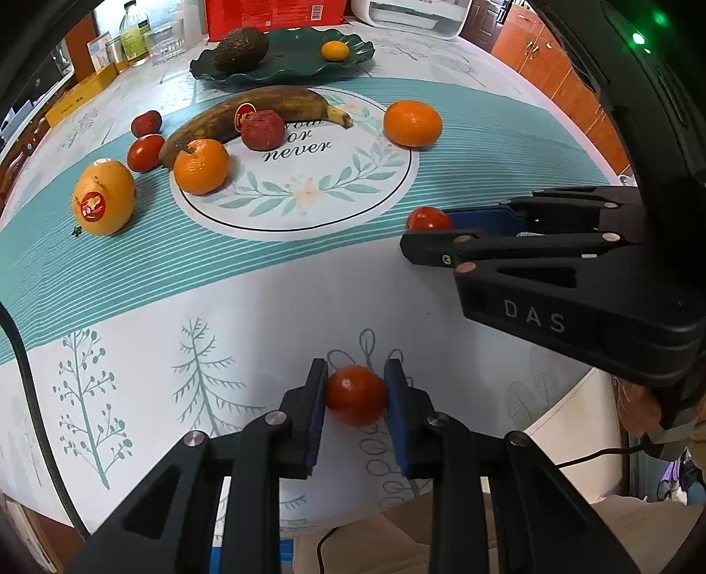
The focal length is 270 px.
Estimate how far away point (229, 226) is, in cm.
15.3
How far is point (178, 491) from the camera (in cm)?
4.3
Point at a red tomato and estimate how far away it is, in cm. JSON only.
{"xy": [356, 395], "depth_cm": 10.3}
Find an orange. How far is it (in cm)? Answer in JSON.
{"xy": [413, 124], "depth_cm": 17.0}
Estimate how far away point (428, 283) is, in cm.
15.5
